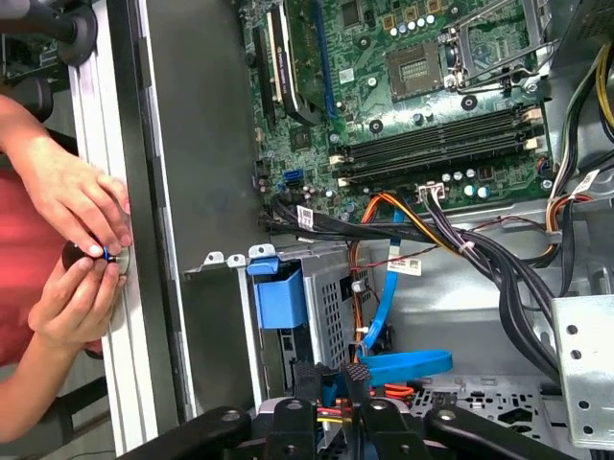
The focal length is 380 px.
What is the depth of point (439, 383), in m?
0.324
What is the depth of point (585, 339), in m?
0.150
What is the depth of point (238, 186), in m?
0.334
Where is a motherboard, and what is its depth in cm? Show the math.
Location: (404, 98)
Endpoints: (254, 113), (544, 95)
Apparent size = √((544 - 254)² + (113 - 95)²) = 291 px
Physical size ≈ 25.0 cm
Distance = focal length × physical size / apparent size = 380 × 25.0 / 291 = 32.6 cm
